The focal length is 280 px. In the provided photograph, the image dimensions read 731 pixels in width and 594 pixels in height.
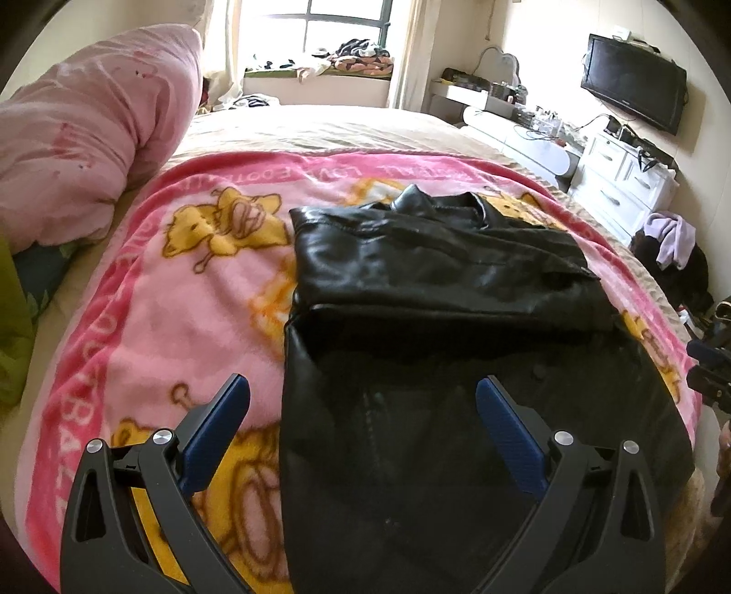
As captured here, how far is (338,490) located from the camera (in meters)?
0.14

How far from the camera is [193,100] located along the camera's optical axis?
444 millimetres

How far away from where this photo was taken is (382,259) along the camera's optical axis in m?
0.27

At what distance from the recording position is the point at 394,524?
12.8 centimetres

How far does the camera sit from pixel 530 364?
0.24 metres

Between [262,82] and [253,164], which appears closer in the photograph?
[253,164]

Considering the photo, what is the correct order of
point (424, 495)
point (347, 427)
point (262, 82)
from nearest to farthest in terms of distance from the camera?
point (424, 495) < point (347, 427) < point (262, 82)

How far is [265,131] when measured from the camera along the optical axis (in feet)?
2.63

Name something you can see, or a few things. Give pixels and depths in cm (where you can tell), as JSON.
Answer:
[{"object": "pink cartoon blanket", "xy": [183, 320], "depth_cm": 24.5}, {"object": "black leather jacket", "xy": [439, 320], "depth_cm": 23.4}, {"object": "puffy pink duvet", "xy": [92, 128]}]

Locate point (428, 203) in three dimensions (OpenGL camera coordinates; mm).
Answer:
(99, 146, -400)

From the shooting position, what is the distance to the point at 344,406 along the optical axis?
191 millimetres

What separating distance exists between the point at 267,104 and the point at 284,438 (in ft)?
8.24

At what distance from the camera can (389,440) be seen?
6.91 inches

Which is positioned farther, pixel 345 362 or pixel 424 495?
pixel 345 362

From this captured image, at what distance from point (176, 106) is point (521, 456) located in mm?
731

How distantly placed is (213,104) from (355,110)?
1.41m

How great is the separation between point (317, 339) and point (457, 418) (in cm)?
13.2

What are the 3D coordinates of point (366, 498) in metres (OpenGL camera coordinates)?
(0.002, -0.120, -0.140)
